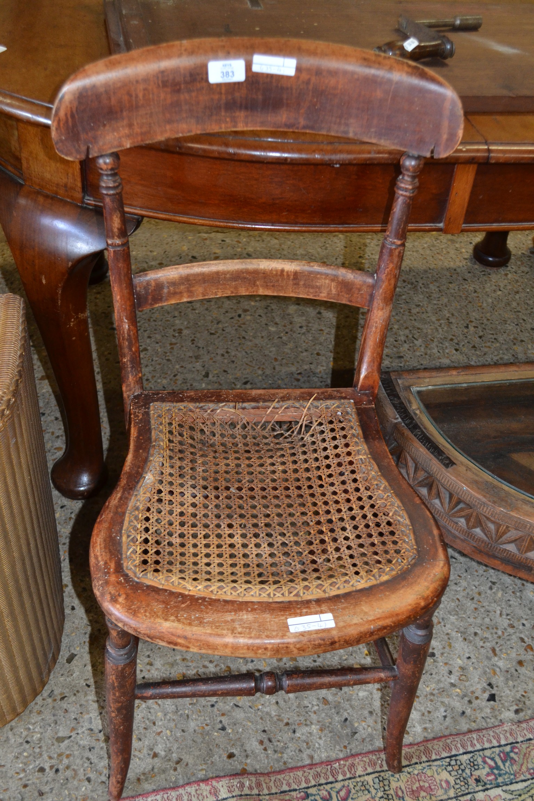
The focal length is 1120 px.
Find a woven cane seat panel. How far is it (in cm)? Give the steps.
Location: (263, 504)
Edges: (133, 494), (406, 518)
Size in pixels = sqrt((406 - 133)^2 + (518 - 494)^2) = 274 px
Actual size ≈ 33.3 cm
Depth = focal length * actual size / size in pixels = 1120 * 33.3 / 274 = 136.1 cm
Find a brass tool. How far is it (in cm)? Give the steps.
Location: (427, 38)
Edges: (374, 51), (481, 22)
Size in pixels = sqrt((481 - 374)^2 + (51 - 22)^2) = 111 px
Actual size ≈ 16.2 cm
Depth = focal length * actual size / size in pixels = 1120 * 16.2 / 111 = 163.5 cm
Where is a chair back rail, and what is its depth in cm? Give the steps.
Location: (254, 103)
Edges: (62, 154), (459, 141)
Size in pixels = sqrt((459 - 62)^2 + (154 - 141)^2) = 397 px
Actual size ≈ 45.4 cm
Depth = focal length * actual size / size in pixels = 1120 * 45.4 / 397 = 128.1 cm
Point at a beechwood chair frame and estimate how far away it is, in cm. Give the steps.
Location: (276, 106)
Edges: (248, 38), (265, 689)
Size in pixels = sqrt((265 - 248)^2 + (689 - 38)^2) = 651 px
Actual size ≈ 74.4 cm
Depth = focal length * actual size / size in pixels = 1120 * 74.4 / 651 = 128.0 cm
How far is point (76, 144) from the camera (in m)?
1.25
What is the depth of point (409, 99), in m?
1.27
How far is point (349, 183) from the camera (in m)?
1.44
